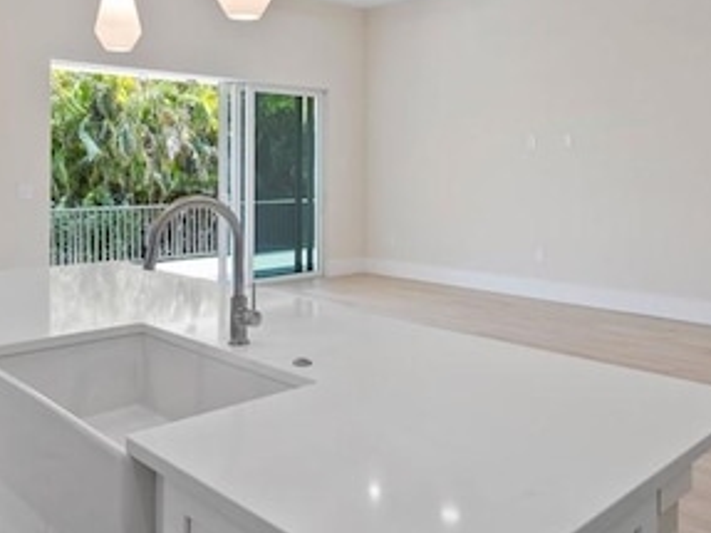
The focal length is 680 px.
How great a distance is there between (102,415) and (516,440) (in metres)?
1.17

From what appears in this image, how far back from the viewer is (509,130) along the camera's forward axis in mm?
6569

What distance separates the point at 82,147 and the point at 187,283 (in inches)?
289

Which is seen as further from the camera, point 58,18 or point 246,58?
point 246,58

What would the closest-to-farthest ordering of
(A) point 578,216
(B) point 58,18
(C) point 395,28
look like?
(B) point 58,18, (A) point 578,216, (C) point 395,28

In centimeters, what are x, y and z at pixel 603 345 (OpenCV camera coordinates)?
(163, 49, 488)

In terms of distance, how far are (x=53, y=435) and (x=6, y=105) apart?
4.45 metres

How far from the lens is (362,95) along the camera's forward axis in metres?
7.71

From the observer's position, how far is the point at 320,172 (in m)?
7.45

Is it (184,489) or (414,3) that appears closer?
(184,489)

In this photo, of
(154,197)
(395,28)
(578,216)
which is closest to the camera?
(578,216)

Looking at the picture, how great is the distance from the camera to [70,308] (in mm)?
2030

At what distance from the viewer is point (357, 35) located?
7.55 m

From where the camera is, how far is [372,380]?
1440mm

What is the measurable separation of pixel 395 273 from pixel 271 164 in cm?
186

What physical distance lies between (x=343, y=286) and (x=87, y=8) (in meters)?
3.58

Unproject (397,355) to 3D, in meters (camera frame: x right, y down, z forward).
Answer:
(0.09, 0.19, 1.63)

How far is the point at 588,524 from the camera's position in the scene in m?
0.92

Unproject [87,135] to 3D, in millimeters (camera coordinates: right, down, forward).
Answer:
(-3682, -1813, 8864)

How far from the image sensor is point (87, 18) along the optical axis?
525 centimetres

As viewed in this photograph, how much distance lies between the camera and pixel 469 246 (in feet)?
23.0

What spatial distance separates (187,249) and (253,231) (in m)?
2.52
